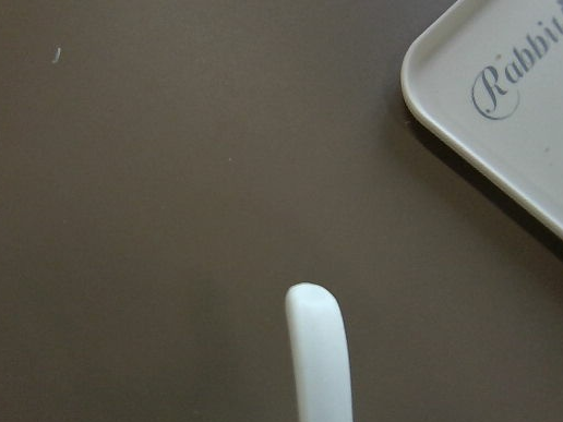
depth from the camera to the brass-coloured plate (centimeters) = No brass-coloured plate in this image.
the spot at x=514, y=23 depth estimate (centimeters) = 27.4
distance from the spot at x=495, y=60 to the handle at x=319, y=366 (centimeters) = 21.3
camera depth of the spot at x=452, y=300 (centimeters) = 23.7
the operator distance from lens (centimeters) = Operator not found.
